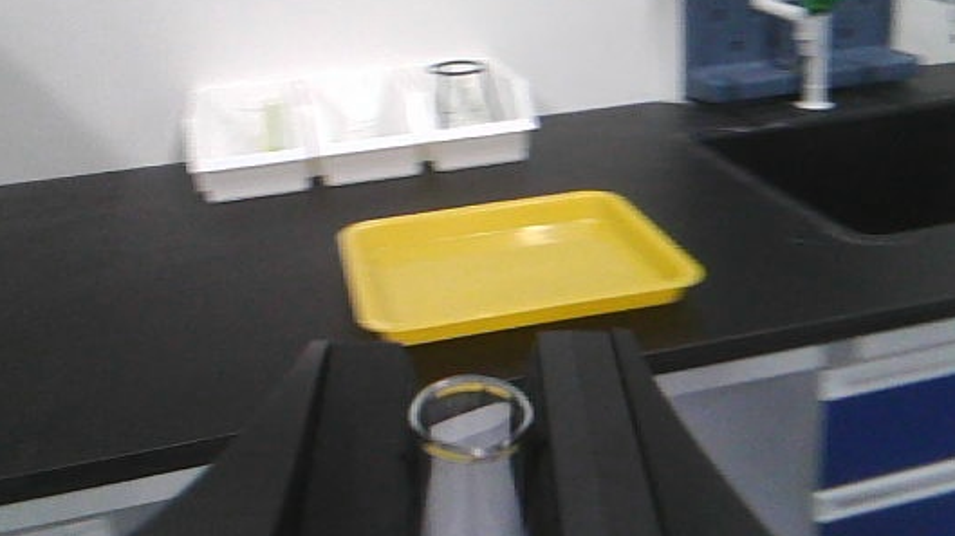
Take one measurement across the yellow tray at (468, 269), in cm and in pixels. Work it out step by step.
Physical span ~ 34.0 cm
Edge pixels: (349, 289), (668, 237)
Span in the image = sqrt((668 - 349)**2 + (289 - 237)**2) = 323 px
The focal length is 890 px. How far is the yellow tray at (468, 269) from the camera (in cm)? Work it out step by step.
Depth = focal length * physical span / span in the image = 890 * 34.0 / 323 = 93.7 cm
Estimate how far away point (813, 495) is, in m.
0.930
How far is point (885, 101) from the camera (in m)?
1.462
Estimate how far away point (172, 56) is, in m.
1.336
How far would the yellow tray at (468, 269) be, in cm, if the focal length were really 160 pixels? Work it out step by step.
Depth = focal length * physical span / span in the image = 160 * 34.0 / 323 = 16.8 cm
